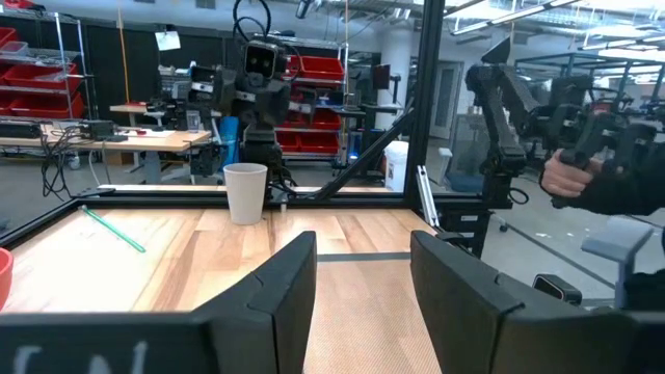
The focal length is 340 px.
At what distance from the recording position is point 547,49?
4552 millimetres

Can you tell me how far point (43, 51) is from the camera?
11.384 feet

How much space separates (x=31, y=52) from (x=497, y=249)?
4.879 m

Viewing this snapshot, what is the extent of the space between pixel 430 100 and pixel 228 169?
468mm

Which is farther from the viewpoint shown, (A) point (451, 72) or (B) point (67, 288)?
(A) point (451, 72)

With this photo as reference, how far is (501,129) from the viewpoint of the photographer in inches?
31.17

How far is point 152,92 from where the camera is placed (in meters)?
3.788

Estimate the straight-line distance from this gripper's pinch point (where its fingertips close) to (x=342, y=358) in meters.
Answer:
0.278

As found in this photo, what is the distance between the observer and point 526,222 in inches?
129.98

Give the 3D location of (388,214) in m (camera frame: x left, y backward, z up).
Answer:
(-0.121, -0.776, -0.055)

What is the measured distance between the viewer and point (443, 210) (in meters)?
0.832

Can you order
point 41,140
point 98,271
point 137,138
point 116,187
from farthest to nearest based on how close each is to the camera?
point 137,138, point 41,140, point 116,187, point 98,271

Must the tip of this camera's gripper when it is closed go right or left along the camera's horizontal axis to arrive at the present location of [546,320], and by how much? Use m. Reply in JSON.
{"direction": "right", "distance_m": 0.021}

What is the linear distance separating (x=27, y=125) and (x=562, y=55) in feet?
18.516

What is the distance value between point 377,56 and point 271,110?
448.0 cm

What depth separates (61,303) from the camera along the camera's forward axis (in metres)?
0.395

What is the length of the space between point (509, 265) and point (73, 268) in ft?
8.385

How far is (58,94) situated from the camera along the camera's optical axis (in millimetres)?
3518

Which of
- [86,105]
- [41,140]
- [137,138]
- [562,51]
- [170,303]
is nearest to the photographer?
[170,303]

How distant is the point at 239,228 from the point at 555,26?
5.471m

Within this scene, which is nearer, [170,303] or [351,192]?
[170,303]

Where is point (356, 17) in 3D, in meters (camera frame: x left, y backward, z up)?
(-0.287, -4.465, 2.313)

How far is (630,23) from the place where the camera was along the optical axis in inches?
171.84

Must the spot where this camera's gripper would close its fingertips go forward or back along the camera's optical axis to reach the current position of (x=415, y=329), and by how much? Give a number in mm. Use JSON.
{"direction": "forward", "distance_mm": 284}

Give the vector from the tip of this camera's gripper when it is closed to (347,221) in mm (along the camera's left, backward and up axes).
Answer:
(-16, -606, -47)

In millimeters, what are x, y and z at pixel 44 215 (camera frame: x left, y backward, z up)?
(527, -603, -45)

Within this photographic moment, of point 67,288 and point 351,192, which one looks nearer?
point 67,288
